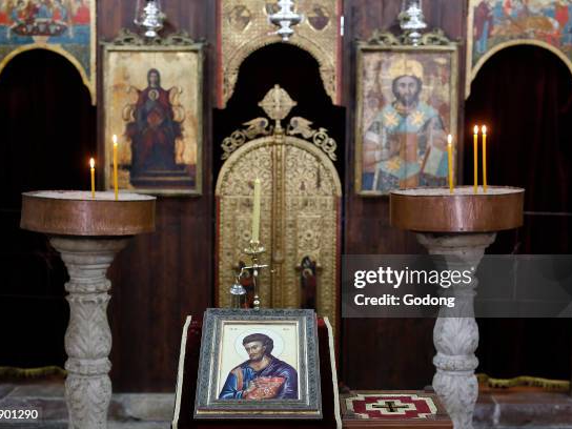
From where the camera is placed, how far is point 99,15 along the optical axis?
5.11m

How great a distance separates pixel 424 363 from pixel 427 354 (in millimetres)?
55

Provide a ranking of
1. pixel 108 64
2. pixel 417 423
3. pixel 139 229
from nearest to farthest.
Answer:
pixel 417 423, pixel 139 229, pixel 108 64

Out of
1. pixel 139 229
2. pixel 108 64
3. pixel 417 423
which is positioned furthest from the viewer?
pixel 108 64

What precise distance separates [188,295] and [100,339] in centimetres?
125

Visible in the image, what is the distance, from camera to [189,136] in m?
5.11

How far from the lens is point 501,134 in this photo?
5245 millimetres

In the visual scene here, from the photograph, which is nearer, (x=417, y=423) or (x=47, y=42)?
(x=417, y=423)

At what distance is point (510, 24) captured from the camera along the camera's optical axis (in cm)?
509

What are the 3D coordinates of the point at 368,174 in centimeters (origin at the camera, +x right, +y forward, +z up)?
(48, 515, 23)

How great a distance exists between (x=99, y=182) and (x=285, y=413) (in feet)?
8.16

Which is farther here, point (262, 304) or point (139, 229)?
point (262, 304)

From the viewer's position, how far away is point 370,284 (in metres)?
5.43

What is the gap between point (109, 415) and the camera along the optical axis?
17.0 ft

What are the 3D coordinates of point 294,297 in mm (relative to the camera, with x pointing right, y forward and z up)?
(53, 5305, -494)

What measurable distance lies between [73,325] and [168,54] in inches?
70.5

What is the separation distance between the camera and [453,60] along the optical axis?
5.07 meters

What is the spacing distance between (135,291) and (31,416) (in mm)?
909

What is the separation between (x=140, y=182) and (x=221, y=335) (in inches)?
76.8

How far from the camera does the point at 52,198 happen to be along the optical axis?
3.77 m

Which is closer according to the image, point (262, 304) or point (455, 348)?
point (455, 348)

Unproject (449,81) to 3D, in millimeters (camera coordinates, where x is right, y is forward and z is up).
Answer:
(938, 5088, 763)

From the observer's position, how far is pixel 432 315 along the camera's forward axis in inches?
209
